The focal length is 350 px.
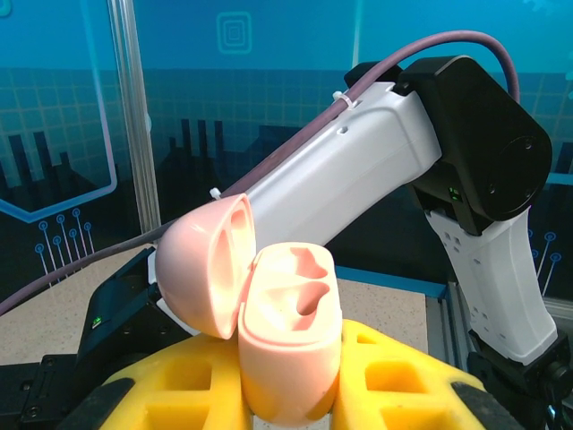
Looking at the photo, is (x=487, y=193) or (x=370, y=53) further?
(x=370, y=53)

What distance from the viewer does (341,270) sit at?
0.771 m

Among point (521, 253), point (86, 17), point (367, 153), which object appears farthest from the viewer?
point (86, 17)

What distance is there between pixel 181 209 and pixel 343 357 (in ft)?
2.847

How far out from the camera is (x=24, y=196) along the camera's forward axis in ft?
2.026

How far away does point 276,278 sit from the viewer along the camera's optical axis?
78mm

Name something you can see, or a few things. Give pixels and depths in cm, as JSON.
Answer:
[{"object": "open pink charging case", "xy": [288, 336], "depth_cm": 6.0}]

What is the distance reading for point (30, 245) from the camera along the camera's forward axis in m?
0.640

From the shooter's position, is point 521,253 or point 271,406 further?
point 521,253

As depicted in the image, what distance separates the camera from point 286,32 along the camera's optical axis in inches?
26.04

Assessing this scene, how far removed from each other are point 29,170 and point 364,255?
0.671 metres

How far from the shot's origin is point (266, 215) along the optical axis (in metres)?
0.187

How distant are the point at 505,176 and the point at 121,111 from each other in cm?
80.9

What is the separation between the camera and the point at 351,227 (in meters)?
0.751

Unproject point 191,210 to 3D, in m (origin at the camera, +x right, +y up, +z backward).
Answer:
(-0.241, 0.011, -0.882)

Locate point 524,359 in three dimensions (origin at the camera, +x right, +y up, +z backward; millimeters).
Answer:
(232, -142, -337)

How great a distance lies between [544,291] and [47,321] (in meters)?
0.905

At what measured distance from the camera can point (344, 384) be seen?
0.200ft
